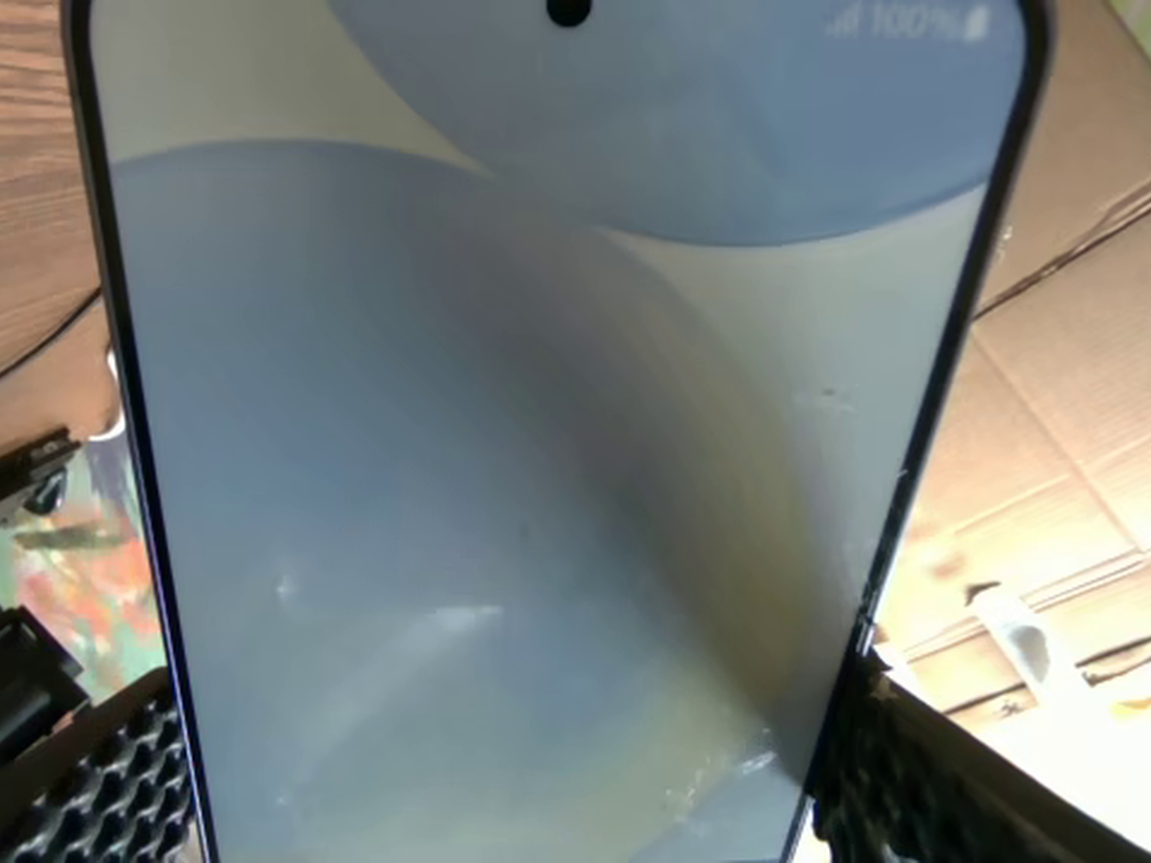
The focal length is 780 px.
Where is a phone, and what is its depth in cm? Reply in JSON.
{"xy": [547, 250], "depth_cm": 6.6}
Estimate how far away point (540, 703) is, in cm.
8.5
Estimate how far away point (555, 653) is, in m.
0.083
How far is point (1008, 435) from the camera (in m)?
0.770
